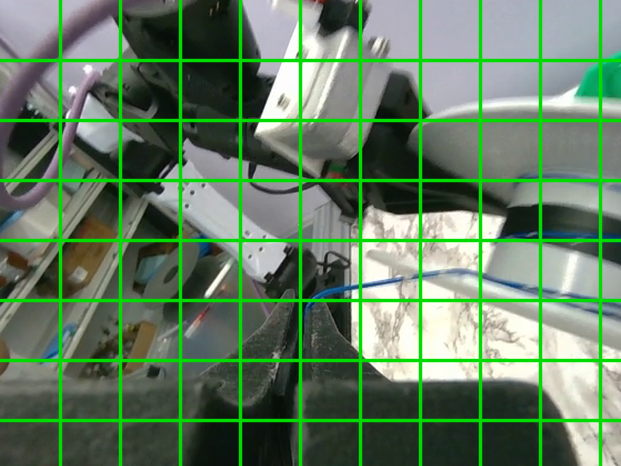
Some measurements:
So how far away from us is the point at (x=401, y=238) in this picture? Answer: 28.4 inches.
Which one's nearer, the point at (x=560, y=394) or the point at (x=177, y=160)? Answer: The point at (x=560, y=394).
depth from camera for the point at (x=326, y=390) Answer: 1.3 inches.
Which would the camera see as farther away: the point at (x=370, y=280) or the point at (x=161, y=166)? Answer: The point at (x=370, y=280).
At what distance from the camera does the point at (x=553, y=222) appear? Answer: 7.7 inches.
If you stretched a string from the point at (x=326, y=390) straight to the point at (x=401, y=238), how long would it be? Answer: 27.7 inches.
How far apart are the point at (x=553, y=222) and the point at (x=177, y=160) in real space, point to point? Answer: 18.2 inches.
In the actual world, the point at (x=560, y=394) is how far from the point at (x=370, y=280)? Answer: 13.2 inches.
